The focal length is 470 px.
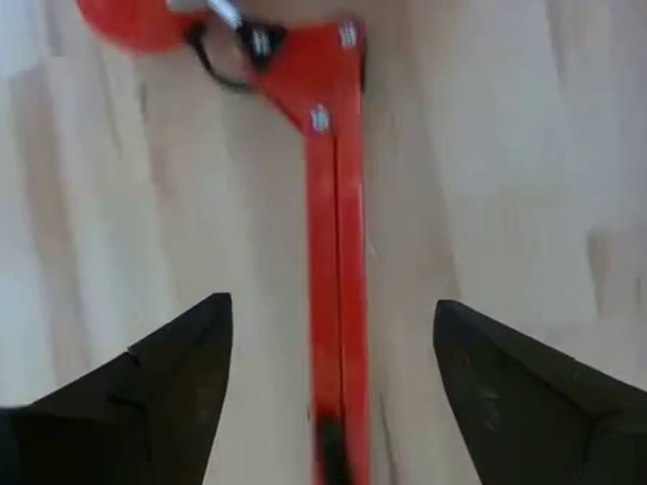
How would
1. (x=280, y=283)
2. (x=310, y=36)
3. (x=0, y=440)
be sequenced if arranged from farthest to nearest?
(x=280, y=283) > (x=310, y=36) > (x=0, y=440)

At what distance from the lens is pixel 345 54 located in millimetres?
163

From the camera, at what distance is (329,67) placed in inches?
6.42

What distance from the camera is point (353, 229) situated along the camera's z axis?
160mm

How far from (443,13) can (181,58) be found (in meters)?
0.112

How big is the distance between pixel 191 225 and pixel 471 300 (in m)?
0.123

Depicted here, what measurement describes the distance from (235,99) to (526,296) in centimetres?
14.0

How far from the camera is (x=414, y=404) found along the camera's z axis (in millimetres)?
186

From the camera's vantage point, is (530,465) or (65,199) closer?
(530,465)

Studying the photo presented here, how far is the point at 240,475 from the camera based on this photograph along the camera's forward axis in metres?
0.212

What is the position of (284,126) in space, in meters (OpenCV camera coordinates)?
(-0.017, -0.048, 0.194)

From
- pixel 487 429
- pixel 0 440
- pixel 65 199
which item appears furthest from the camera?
pixel 65 199

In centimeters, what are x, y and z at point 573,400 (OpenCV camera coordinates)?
(3.3, 2.1, 6.4)

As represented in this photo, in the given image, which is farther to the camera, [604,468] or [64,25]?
[64,25]

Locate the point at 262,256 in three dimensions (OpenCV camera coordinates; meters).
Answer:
(-0.026, 0.006, 0.201)

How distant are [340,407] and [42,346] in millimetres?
179

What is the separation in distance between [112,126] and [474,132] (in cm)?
16.4

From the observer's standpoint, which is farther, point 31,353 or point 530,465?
point 31,353

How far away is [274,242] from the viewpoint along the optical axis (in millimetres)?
199

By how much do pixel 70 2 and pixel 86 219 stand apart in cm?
10.8

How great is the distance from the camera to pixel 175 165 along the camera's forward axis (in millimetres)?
210

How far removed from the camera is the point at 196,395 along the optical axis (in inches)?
3.12

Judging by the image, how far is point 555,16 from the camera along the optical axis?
0.163 meters
